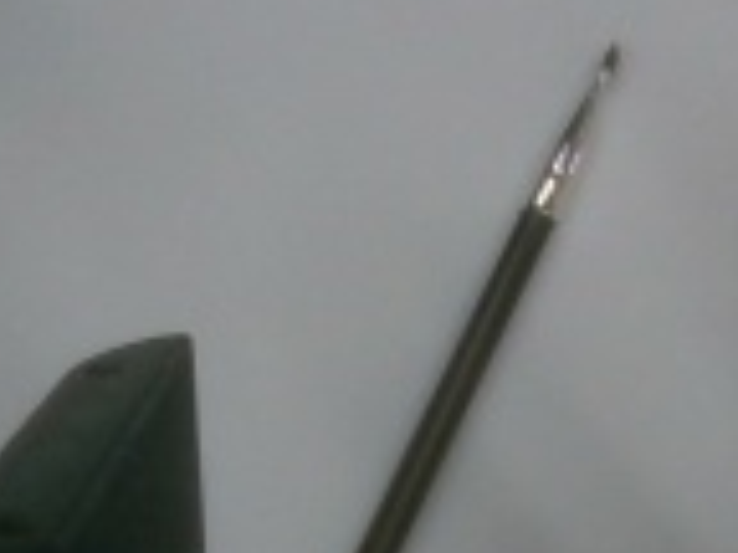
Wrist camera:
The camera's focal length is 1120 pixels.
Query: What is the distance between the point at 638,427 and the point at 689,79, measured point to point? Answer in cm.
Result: 6.5 cm
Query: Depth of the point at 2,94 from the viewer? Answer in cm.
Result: 20.3 cm
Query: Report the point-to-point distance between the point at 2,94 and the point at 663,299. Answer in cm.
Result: 12.1 cm
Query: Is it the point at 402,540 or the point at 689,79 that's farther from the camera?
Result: the point at 689,79
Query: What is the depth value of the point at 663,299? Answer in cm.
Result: 17.9 cm
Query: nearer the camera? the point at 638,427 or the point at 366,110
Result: the point at 638,427
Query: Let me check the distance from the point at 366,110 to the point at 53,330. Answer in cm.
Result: 6.5 cm
